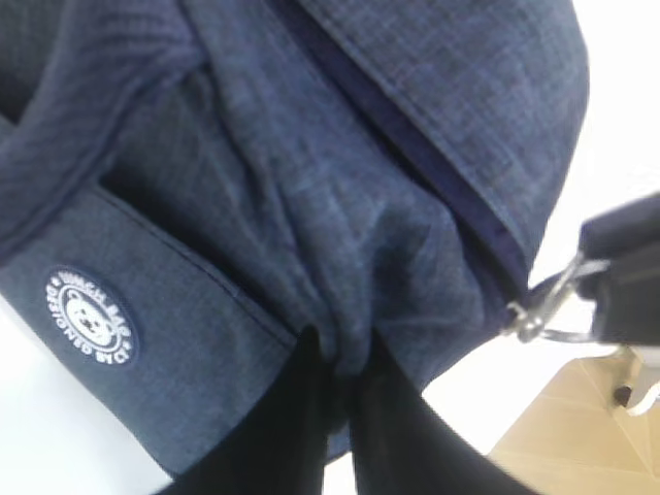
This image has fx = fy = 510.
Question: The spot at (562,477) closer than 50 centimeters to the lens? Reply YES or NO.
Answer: NO

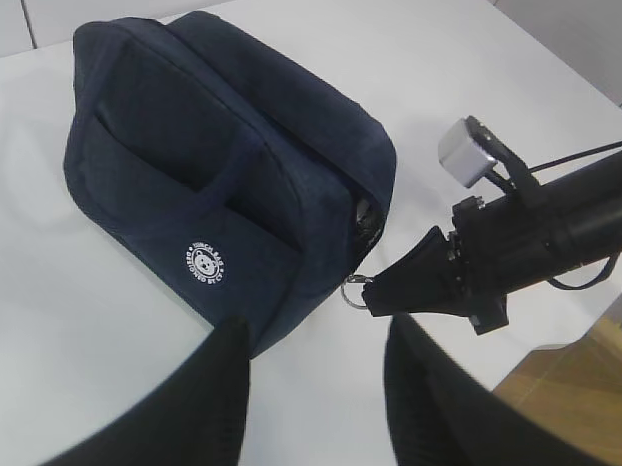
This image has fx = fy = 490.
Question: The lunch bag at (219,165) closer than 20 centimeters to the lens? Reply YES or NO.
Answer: NO

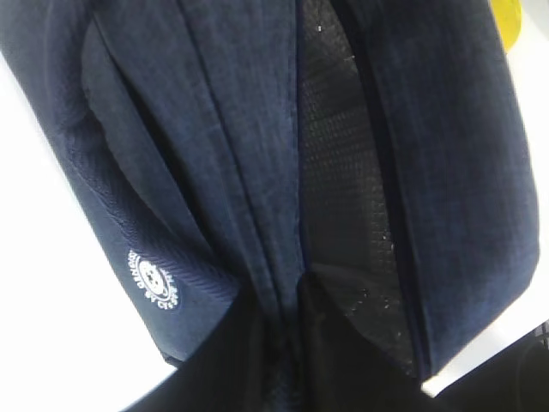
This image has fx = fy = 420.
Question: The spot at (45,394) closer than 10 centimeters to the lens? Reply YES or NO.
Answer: NO

